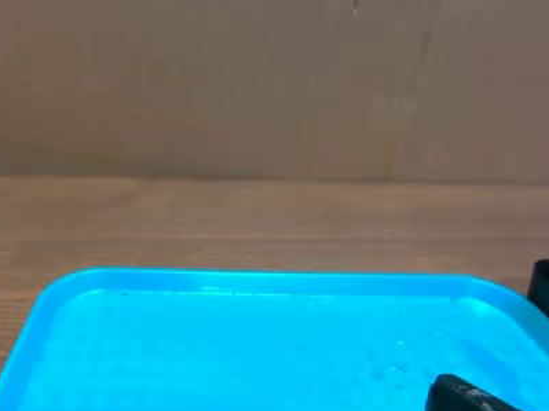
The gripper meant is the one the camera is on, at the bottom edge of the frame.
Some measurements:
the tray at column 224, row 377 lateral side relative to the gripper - right
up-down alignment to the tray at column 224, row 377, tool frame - down 15 cm
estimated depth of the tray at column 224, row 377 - 31 cm
